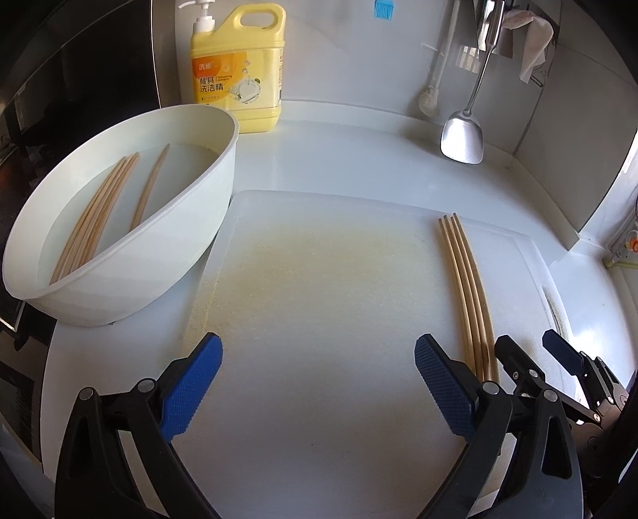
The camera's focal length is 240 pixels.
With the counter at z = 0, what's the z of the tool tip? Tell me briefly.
The fingertips are 2.9 cm off the counter.
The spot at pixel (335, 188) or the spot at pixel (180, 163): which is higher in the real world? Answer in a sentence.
Of the spot at pixel (335, 188) and the spot at pixel (180, 163), the spot at pixel (180, 163) is higher.
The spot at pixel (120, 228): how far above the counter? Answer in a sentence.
Measured up from the counter, the spot at pixel (120, 228) is at 2.0 cm.
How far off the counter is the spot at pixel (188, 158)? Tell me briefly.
The spot at pixel (188, 158) is 2.2 cm above the counter.
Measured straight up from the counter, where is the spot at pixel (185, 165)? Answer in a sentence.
Measured up from the counter, the spot at pixel (185, 165) is at 2.1 cm.
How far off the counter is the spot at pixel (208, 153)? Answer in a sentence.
Measured up from the counter, the spot at pixel (208, 153) is at 2.2 cm.
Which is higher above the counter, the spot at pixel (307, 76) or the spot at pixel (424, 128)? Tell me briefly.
The one that's higher is the spot at pixel (307, 76).
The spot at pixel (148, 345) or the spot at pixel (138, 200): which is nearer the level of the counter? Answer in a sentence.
Of the spot at pixel (148, 345) and the spot at pixel (138, 200), the spot at pixel (148, 345) is lower.
